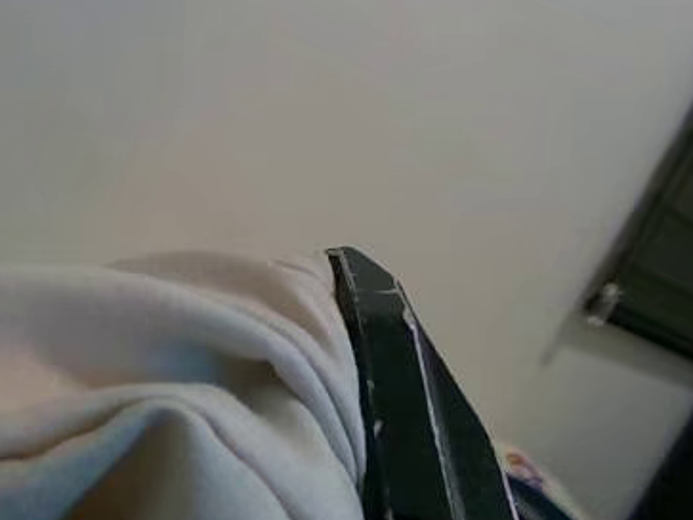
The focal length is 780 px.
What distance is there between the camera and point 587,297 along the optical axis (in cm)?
119.3

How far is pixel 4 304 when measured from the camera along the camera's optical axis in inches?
2.85

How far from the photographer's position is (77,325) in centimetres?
7.2

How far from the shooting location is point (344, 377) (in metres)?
0.074

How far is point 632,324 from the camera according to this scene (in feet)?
3.939

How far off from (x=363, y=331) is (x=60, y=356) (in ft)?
0.097

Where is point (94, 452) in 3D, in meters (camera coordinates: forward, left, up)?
(0.062, 0.020, -0.015)

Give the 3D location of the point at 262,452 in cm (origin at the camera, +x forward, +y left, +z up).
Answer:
(6.5, 0.7, -1.5)

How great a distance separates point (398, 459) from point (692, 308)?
1.273 metres

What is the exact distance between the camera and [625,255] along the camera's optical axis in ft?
3.823

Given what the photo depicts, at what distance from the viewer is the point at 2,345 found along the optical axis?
0.072 meters

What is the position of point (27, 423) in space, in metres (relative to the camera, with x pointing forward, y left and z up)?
(0.063, 0.026, -0.013)

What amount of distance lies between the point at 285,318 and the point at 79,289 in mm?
20

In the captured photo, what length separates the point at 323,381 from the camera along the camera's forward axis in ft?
0.240

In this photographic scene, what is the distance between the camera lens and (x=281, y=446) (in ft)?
0.218
